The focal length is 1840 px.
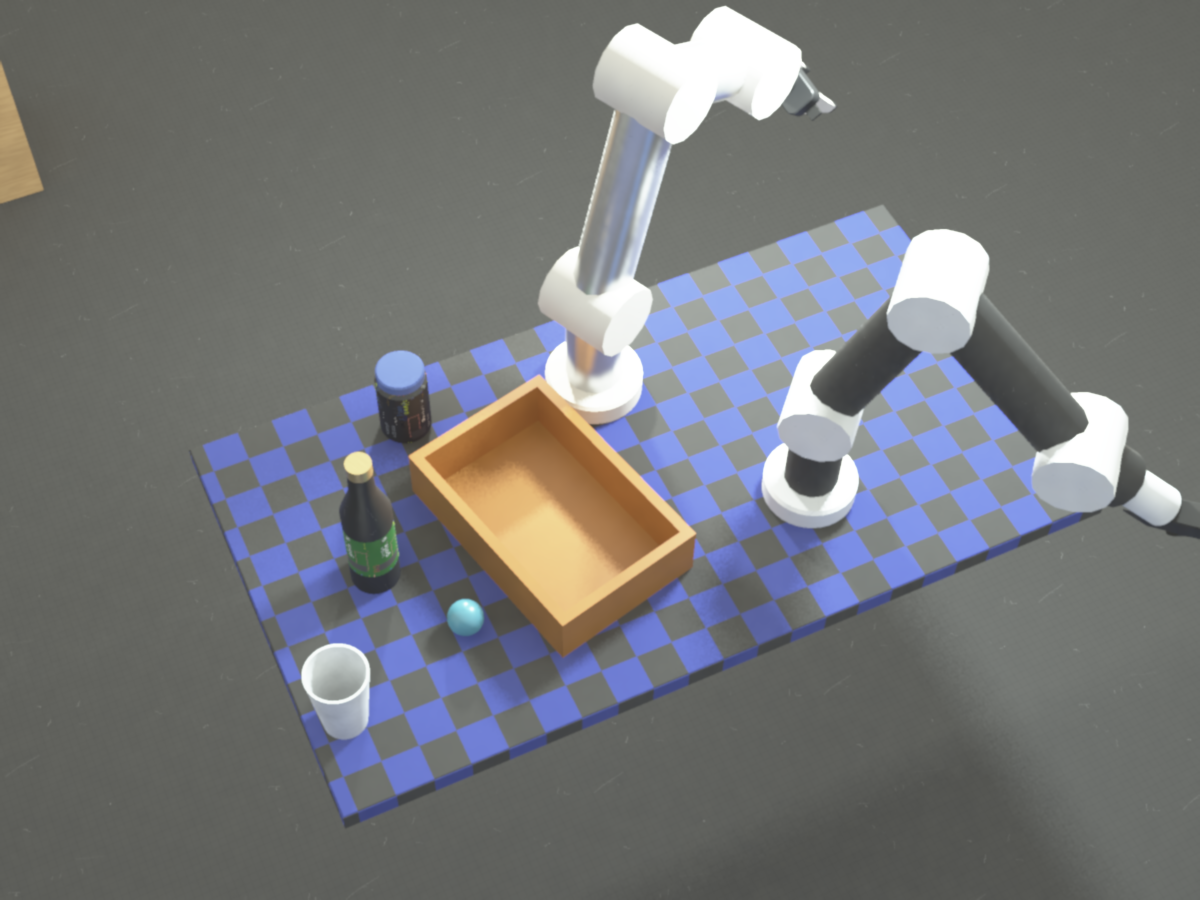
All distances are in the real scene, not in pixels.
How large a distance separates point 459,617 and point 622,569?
0.21 m

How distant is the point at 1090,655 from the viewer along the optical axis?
9.494 feet

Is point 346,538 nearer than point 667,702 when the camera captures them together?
Yes

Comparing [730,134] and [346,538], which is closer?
[346,538]

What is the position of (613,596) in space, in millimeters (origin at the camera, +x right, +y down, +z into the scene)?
(16, 169, 2127)

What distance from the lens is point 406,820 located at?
271.8 centimetres

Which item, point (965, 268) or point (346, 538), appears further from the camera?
point (346, 538)

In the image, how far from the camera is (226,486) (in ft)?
7.49

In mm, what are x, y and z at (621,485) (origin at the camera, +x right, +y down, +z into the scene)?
(26, 43, 2234)

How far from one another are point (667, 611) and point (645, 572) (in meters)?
0.07

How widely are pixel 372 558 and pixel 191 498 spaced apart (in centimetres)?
99.9

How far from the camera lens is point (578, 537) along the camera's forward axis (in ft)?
7.36

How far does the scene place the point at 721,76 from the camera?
208.1 cm

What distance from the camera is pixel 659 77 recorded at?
1996 mm

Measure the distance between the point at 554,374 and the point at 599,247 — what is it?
24.8cm

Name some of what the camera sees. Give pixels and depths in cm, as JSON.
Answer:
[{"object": "ball", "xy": [465, 617], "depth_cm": 213.3}, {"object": "jar", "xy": [402, 397], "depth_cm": 224.2}]

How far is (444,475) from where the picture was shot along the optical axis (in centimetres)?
228.0

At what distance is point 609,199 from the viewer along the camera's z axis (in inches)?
83.04
